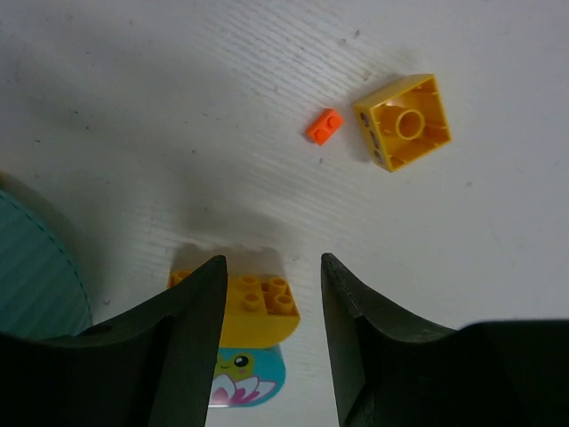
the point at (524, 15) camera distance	16.5 cm.
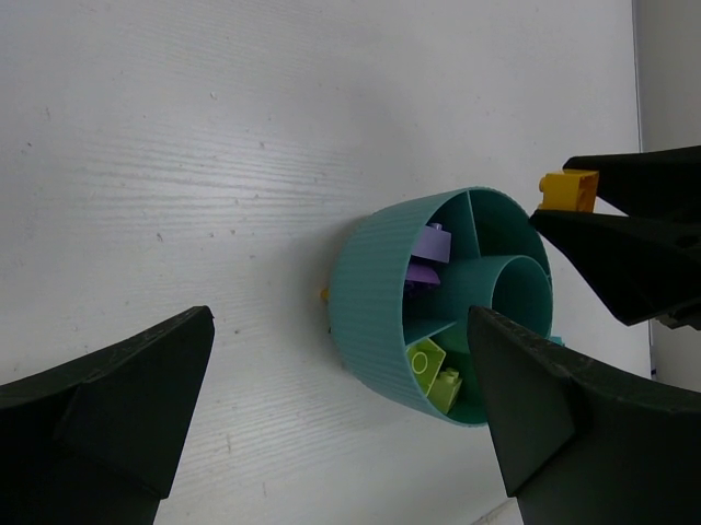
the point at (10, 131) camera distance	20.5 cm.
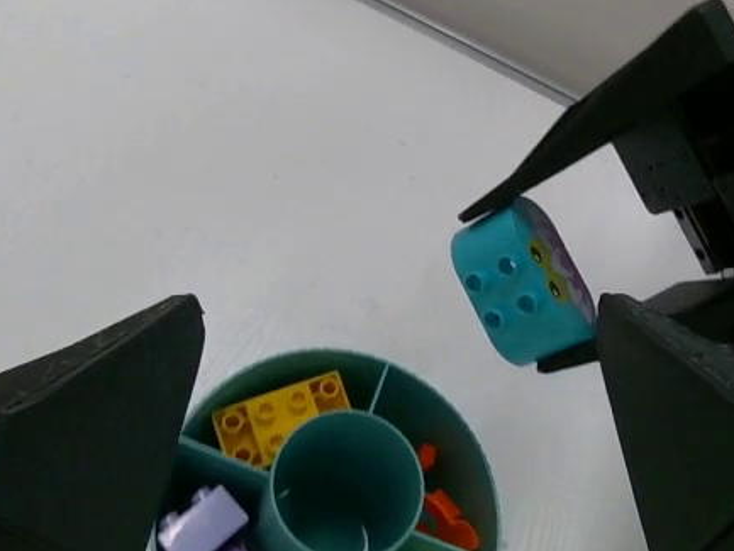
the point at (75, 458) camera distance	10.3 cm.
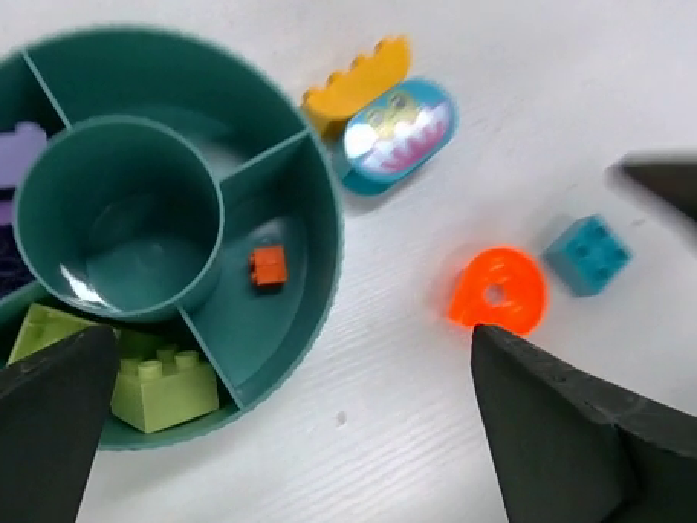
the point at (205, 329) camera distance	26.9 cm.
